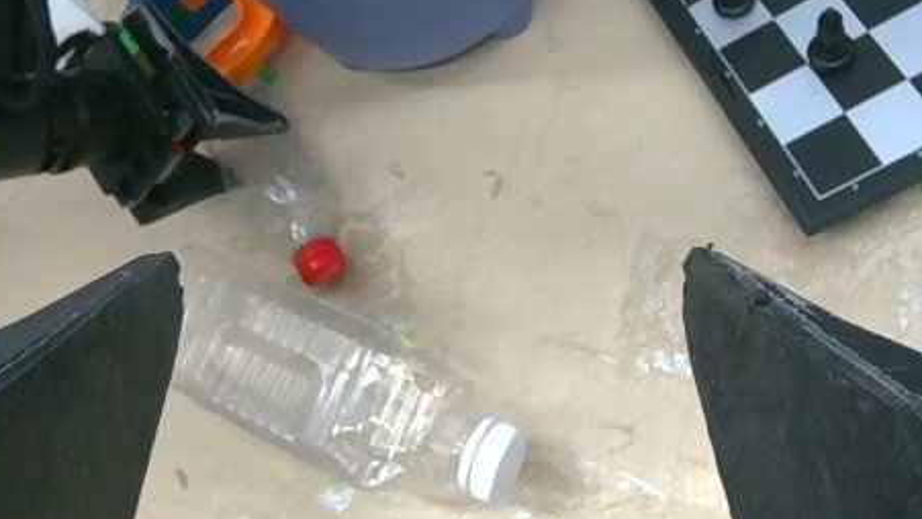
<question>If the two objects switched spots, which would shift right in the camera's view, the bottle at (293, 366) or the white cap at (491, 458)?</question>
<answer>the bottle</answer>
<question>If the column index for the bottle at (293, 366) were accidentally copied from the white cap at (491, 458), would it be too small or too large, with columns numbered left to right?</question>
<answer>too large</answer>
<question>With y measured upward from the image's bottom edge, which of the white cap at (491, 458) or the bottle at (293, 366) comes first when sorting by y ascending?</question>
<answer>the white cap</answer>
